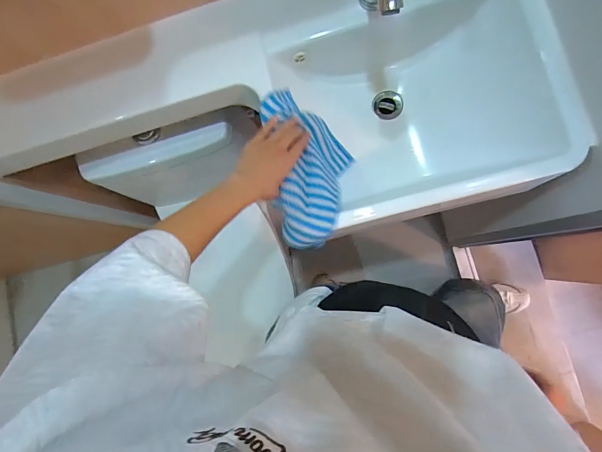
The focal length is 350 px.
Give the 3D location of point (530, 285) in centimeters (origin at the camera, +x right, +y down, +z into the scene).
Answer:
(79.2, 20.6, 121.1)

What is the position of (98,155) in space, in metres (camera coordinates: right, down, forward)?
(-0.434, -0.150, 0.750)

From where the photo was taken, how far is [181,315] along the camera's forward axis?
0.301 metres

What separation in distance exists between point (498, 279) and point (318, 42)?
40.80 inches

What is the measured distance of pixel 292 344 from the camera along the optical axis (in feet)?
1.393

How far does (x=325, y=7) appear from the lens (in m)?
0.646

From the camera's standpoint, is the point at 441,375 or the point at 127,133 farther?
the point at 127,133

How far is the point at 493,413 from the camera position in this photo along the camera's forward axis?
0.277m

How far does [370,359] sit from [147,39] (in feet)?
2.141

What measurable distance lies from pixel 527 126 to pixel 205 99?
0.564 m

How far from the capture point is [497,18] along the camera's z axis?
1.868 ft

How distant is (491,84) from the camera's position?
593 mm

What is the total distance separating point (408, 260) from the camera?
4.458ft

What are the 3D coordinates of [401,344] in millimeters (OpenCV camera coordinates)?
(104, 123, 363)

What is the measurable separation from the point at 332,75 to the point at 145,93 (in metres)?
0.368

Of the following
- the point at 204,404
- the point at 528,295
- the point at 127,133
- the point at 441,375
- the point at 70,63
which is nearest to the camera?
the point at 204,404

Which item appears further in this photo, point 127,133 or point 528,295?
point 528,295

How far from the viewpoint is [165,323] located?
281mm

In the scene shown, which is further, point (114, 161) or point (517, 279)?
point (517, 279)

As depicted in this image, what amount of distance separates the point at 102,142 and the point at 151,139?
0.096 metres

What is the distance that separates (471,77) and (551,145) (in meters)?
0.184

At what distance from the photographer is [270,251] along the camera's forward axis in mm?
958

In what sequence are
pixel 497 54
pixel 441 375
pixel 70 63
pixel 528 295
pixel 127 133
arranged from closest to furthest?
pixel 441 375 < pixel 497 54 < pixel 70 63 < pixel 127 133 < pixel 528 295
